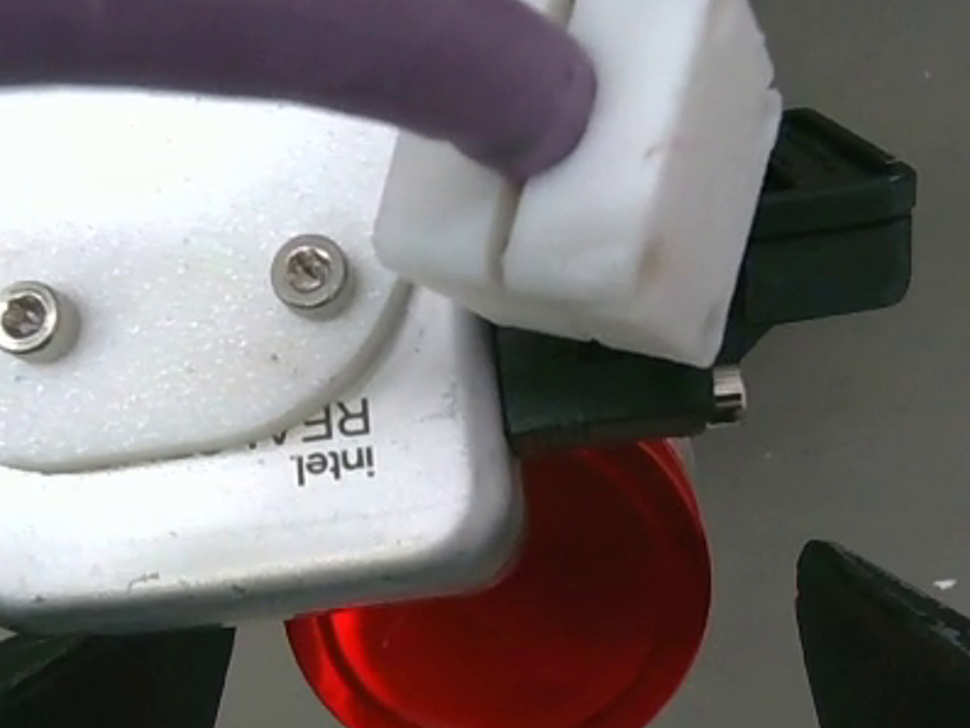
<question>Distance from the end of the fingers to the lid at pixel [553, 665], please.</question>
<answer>1.6cm</answer>
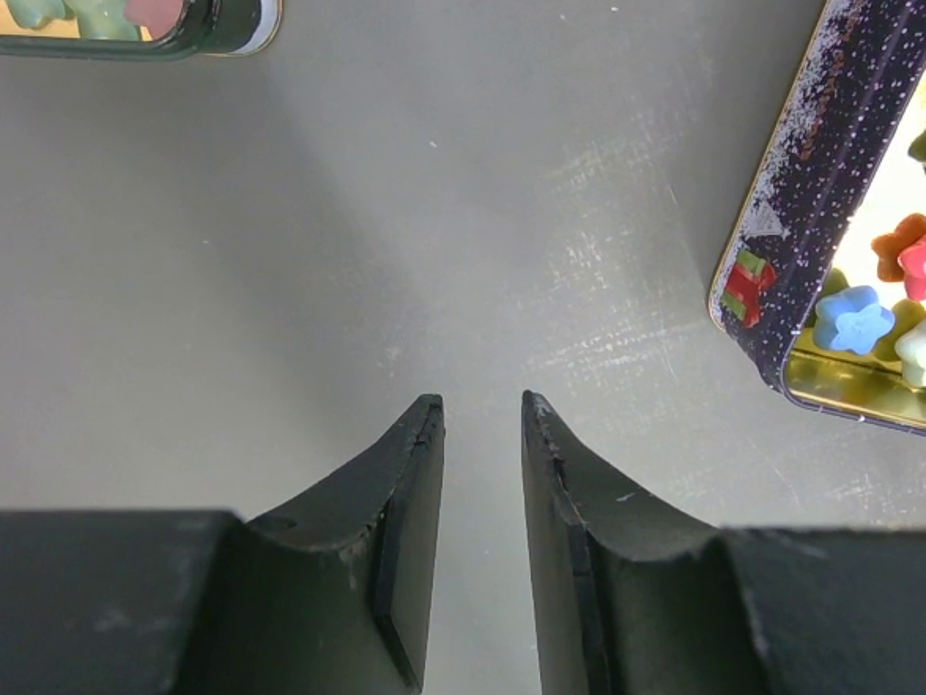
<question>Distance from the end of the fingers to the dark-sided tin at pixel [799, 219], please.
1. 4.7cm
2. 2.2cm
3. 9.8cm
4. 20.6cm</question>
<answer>3. 9.8cm</answer>
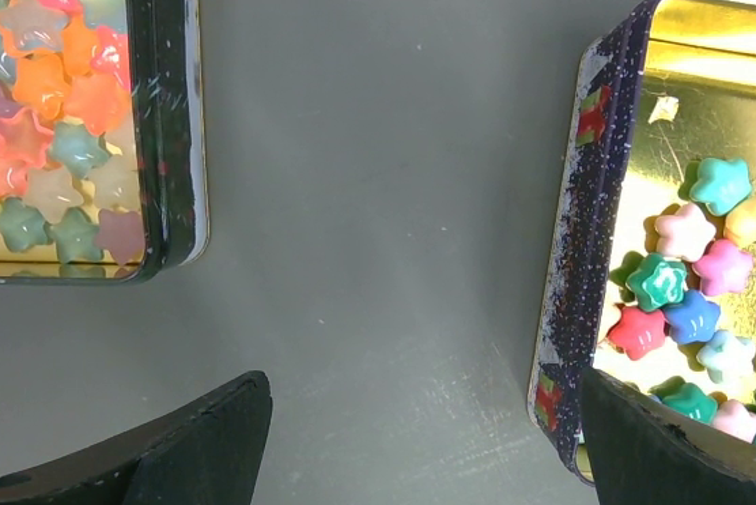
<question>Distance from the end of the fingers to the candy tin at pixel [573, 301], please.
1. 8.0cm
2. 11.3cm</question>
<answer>1. 8.0cm</answer>
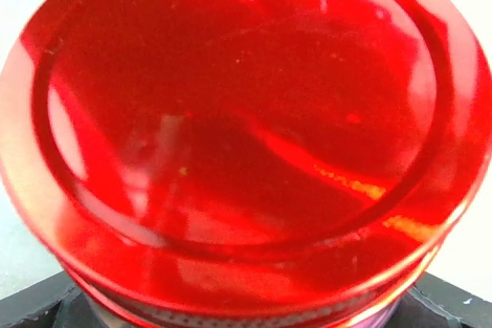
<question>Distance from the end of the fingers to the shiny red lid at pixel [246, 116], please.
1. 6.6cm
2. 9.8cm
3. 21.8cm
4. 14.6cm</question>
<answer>2. 9.8cm</answer>
